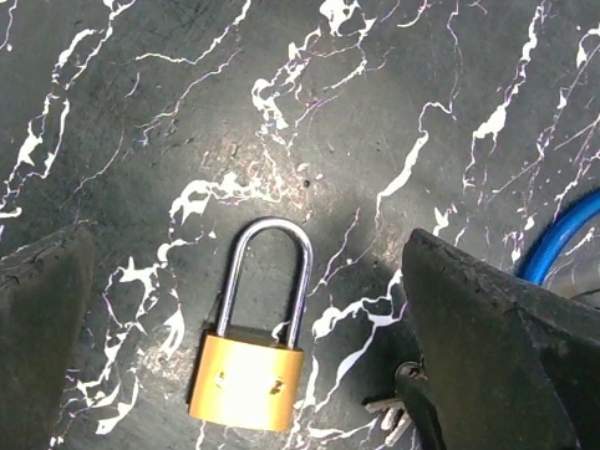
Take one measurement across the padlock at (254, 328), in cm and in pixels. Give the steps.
True size ≈ 11.6 cm
Opposite edges: (236, 428), (276, 216)
Size in the image = √((276 − 236)² + (428 − 216)²) = 216 px
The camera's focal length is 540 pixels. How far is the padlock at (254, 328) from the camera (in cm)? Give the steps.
Distance = focal length × true size / size in the image = 540 × 11.6 / 216 = 29.0 cm
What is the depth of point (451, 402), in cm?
11.5
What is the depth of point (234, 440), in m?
0.304
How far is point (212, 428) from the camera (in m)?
0.302
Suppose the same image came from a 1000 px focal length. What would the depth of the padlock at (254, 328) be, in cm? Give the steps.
Distance = focal length × true size / size in the image = 1000 × 11.6 / 216 = 53.7 cm
